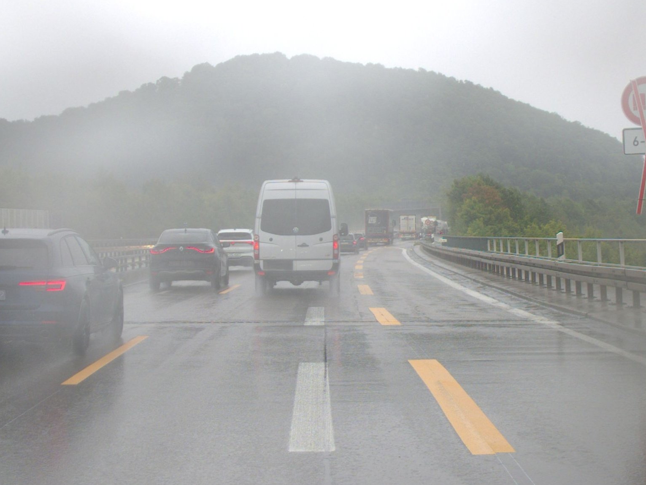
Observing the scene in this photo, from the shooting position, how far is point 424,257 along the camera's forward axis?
22.1 meters

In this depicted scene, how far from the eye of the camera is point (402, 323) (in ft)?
70.4

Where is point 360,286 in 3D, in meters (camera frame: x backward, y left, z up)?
(-32.17, -0.82, -0.97)

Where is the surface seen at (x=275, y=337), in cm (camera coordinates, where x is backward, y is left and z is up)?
(-3213, 106, -209)

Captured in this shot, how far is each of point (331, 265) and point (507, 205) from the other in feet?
35.0

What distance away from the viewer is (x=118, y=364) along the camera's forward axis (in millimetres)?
15463

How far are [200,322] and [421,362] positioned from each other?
2092 centimetres

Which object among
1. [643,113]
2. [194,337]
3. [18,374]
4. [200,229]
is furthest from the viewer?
[194,337]

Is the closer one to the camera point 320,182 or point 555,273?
point 555,273

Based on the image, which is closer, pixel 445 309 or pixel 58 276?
pixel 58 276

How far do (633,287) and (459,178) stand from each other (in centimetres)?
304

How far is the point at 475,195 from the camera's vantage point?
2199cm

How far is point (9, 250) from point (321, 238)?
57.7 feet

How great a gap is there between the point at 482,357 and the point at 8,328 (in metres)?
9.05

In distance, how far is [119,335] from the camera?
16917mm

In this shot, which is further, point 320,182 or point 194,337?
point 194,337

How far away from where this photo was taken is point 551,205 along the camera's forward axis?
21749 millimetres

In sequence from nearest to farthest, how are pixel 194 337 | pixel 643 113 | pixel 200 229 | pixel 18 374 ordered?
pixel 18 374 → pixel 643 113 → pixel 200 229 → pixel 194 337

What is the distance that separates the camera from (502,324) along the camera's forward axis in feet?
71.7

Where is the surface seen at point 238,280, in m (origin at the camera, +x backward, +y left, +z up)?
(-31.95, 1.88, -0.83)

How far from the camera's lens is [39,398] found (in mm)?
14638

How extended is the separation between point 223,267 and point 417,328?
46.1 feet

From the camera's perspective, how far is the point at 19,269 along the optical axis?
1474 cm
